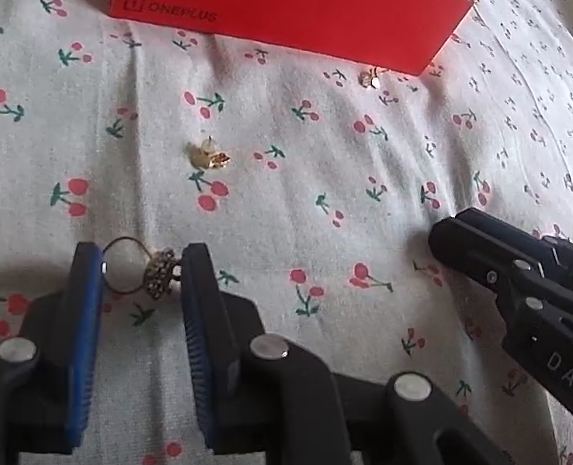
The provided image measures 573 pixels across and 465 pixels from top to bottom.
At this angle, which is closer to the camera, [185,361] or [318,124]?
[185,361]

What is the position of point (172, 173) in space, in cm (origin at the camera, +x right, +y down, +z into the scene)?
(-3.7, -1.9, 15.1)

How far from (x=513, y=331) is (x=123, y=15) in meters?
0.190

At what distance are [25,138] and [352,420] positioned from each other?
0.122 m

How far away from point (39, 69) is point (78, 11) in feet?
0.124

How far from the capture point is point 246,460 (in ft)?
0.382

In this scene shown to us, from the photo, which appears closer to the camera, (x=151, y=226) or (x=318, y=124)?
(x=151, y=226)

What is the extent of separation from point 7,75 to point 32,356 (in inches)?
4.33

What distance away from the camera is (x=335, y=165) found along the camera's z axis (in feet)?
0.627

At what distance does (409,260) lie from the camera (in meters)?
0.183

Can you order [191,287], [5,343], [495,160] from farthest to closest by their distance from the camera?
[495,160] → [191,287] → [5,343]

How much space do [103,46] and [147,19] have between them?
0.103ft

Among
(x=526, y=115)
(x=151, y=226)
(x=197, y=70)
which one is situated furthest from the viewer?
(x=526, y=115)

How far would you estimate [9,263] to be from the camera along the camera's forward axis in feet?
0.364

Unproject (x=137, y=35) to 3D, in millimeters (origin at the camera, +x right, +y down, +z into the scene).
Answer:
(-57, -78, 170)

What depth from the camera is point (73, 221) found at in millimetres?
126

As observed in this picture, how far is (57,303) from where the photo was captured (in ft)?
0.284

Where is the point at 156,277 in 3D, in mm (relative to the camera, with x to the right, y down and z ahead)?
(-34, 13, 126)

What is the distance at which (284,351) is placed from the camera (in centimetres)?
8.5

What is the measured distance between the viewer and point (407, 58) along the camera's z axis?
0.797ft

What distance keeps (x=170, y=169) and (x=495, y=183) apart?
17.5 cm

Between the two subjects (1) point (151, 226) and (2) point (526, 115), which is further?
(2) point (526, 115)

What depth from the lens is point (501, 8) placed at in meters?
0.393
